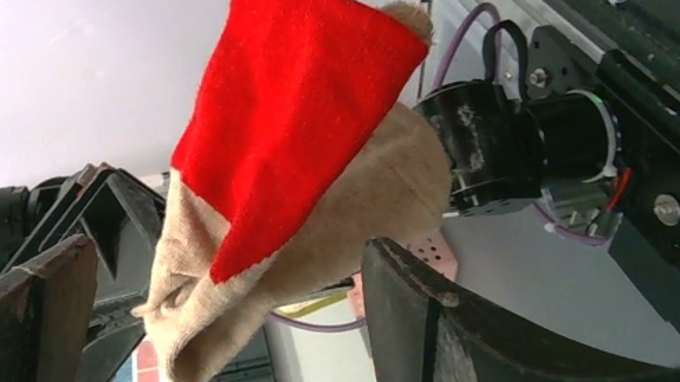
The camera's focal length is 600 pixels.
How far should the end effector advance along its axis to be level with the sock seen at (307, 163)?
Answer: 12 millimeters
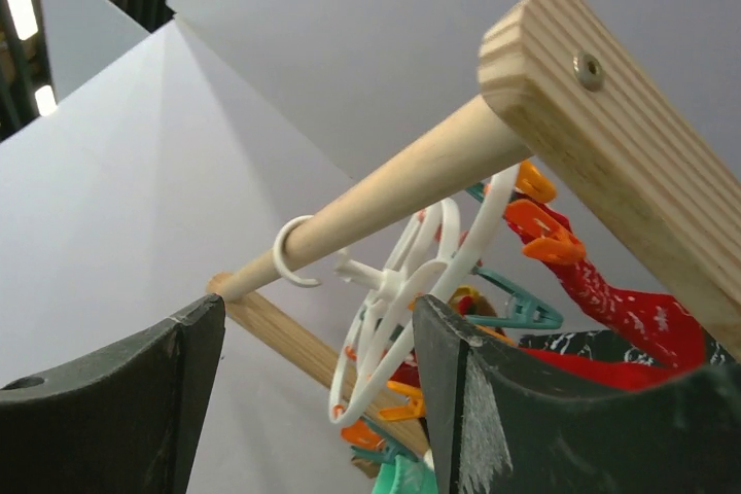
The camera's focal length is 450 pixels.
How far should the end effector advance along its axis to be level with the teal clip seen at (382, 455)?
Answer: 22 millimeters
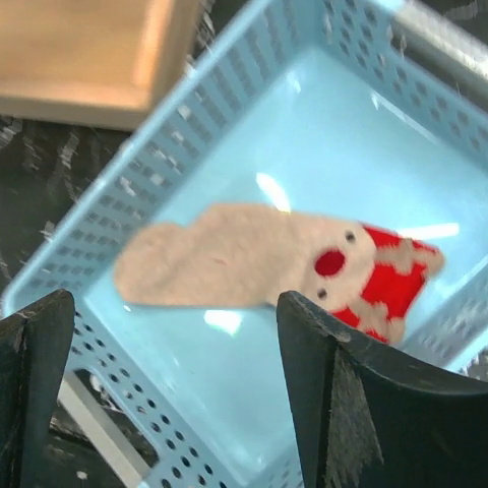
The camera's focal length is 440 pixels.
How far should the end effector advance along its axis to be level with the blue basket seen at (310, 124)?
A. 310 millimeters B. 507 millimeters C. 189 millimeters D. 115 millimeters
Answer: C.
